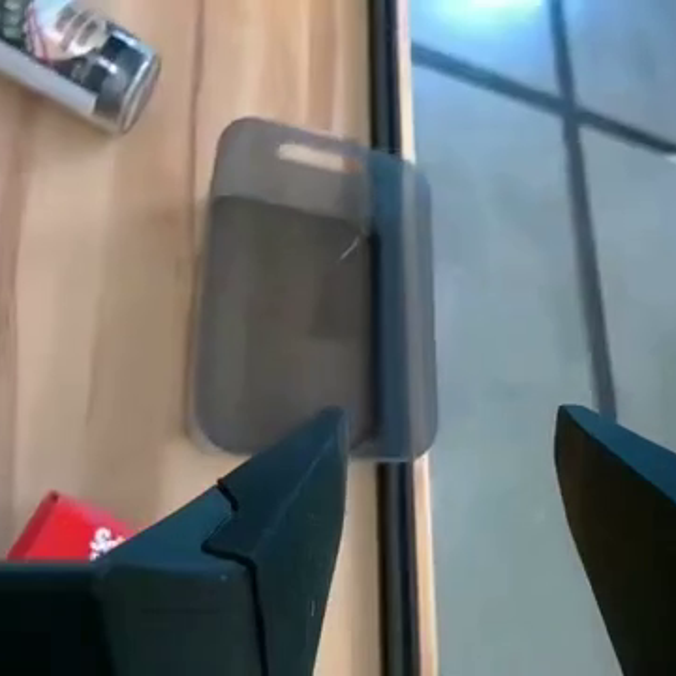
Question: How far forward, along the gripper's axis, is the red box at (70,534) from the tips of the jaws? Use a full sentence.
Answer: The red box at (70,534) lies ahead of the gripper tips, along the gripper axis, by 3.5 in.

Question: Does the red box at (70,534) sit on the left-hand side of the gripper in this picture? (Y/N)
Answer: Y.

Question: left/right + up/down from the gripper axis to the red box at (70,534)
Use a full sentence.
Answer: To line the gripper up with the red box at (70,534) in its own frame, it should move 5.4 in left and 3.6 in down.

